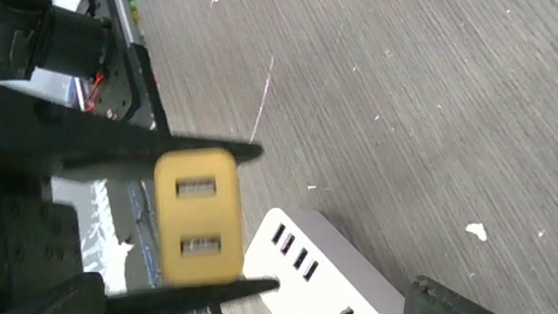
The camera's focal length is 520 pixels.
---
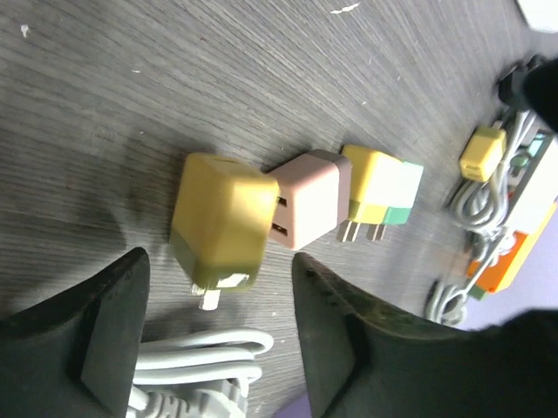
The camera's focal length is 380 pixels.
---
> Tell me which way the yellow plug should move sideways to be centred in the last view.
left
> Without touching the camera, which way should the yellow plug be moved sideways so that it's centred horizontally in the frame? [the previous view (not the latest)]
right
